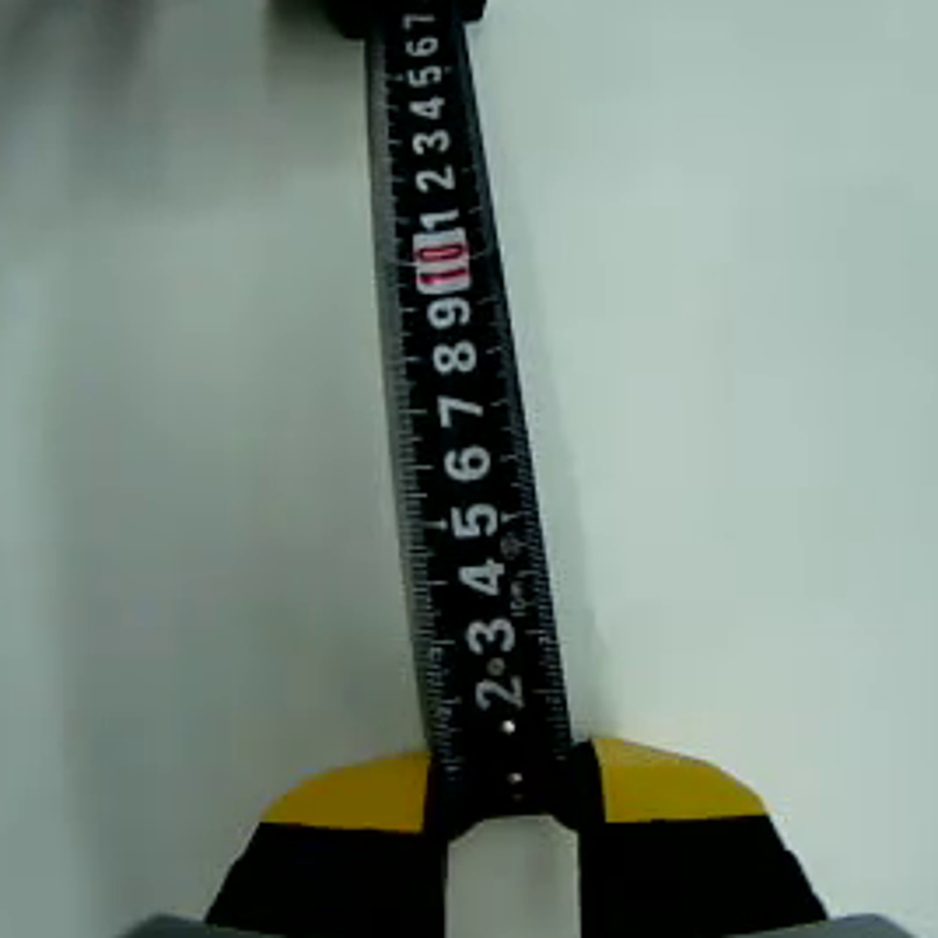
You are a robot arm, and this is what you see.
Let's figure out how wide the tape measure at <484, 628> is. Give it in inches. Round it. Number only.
1
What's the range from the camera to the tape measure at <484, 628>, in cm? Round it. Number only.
11
